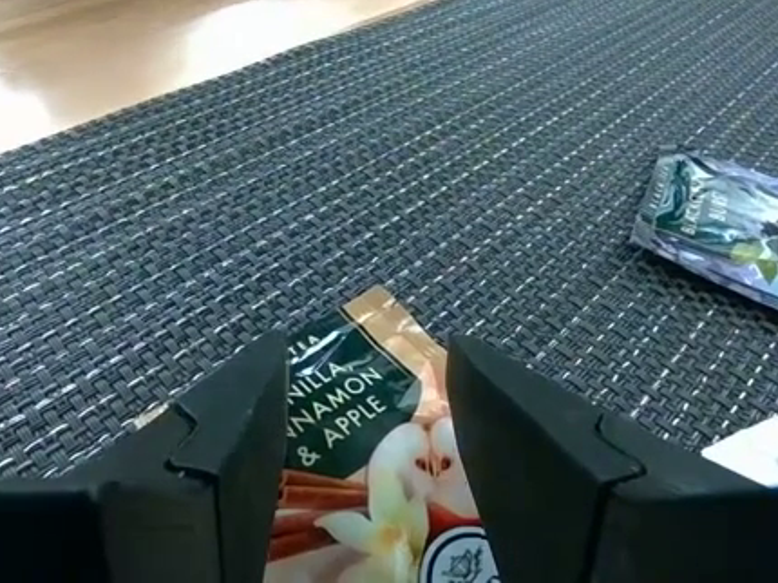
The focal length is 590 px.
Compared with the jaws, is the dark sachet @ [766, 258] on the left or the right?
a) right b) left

a) right

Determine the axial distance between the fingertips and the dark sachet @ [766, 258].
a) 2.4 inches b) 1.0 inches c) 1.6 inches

a) 2.4 inches

